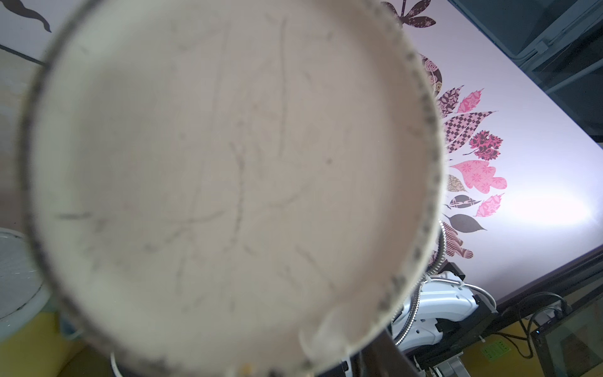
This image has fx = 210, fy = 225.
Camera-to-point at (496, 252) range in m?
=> 0.608 meters
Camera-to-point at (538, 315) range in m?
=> 0.463 meters
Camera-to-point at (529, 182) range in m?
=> 0.597 meters
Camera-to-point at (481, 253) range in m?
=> 0.619 meters
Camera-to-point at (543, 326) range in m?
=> 0.450 meters
